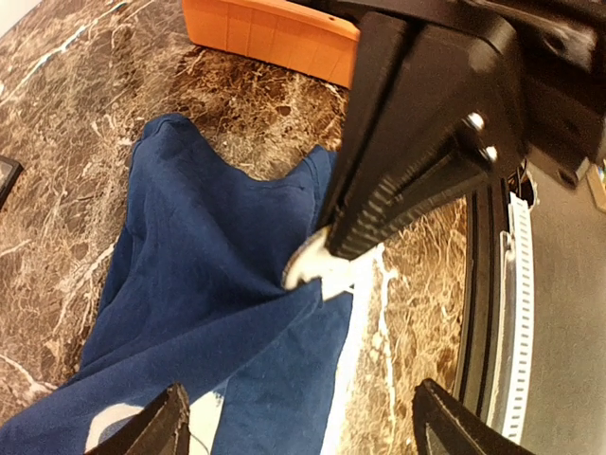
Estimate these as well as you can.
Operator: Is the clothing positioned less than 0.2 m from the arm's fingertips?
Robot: Yes.
